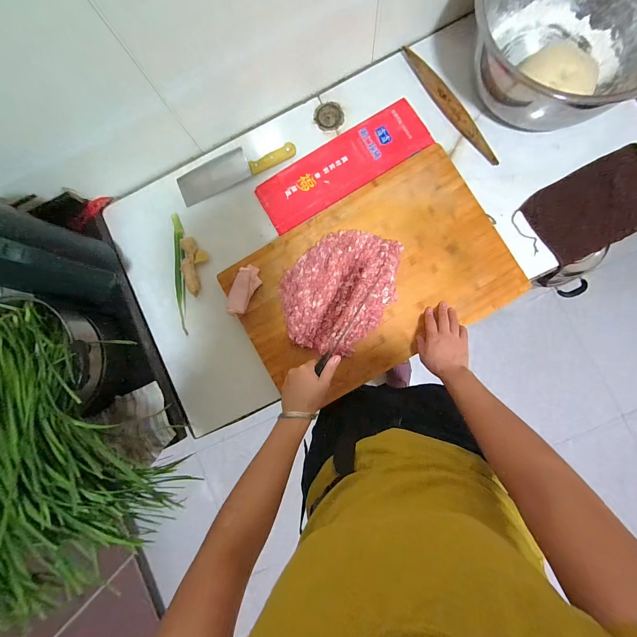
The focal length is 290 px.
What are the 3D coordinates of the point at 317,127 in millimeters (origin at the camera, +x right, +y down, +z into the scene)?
(-2, -448, 670)

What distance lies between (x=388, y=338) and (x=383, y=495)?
1.094ft

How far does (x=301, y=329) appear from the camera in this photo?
1.996 ft

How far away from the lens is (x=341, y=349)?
1.982 ft

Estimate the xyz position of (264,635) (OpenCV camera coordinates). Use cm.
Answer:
(-3.8, 22.7, 20.4)

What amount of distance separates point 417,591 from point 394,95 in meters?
0.84

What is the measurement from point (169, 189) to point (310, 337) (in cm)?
49.5

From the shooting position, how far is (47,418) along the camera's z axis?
405mm

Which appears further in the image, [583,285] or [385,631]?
[583,285]

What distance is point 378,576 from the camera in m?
0.21

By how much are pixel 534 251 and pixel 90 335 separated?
35.87 inches

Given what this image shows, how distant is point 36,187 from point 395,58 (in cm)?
88.1

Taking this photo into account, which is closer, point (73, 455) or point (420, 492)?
point (420, 492)

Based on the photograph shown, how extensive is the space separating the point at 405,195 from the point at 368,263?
0.554 ft

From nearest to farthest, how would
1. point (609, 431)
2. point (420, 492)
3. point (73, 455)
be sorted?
point (420, 492) → point (73, 455) → point (609, 431)

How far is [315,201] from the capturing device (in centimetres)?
65.9

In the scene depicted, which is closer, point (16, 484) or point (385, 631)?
point (385, 631)

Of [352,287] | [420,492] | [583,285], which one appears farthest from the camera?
[583,285]

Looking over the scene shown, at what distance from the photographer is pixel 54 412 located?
41.1 cm

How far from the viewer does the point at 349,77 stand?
0.68 metres

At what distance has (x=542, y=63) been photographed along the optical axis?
58.9cm

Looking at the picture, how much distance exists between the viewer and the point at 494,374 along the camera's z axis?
1328 mm

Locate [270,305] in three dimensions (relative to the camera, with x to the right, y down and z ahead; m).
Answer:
(-0.106, -0.029, 0.630)
